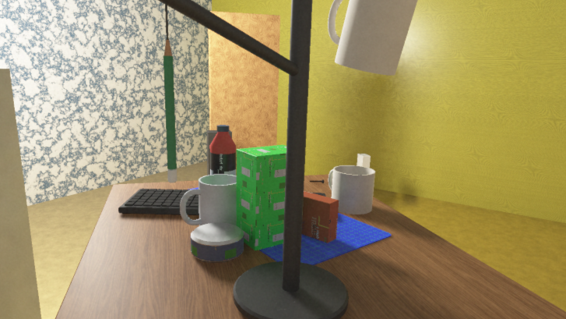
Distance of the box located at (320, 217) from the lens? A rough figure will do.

67 centimeters

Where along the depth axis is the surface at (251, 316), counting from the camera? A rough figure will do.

44 centimeters

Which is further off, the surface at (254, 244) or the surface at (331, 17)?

the surface at (254, 244)

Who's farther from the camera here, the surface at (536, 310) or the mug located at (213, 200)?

the mug located at (213, 200)

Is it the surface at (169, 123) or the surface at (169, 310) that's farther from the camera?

the surface at (169, 310)

